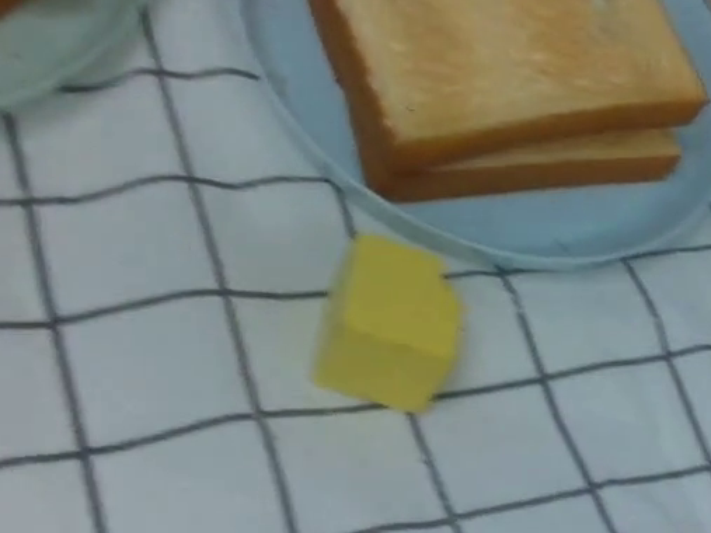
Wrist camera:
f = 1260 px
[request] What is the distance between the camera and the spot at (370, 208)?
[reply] 41.0cm
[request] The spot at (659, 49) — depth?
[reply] 42.7cm
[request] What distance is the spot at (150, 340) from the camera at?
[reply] 37.4cm
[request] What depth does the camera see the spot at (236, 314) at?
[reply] 38.4cm
